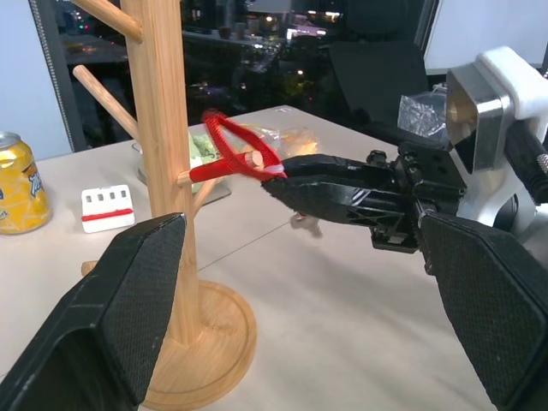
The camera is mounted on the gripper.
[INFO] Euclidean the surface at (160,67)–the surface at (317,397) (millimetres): 261
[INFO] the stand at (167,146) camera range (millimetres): 204
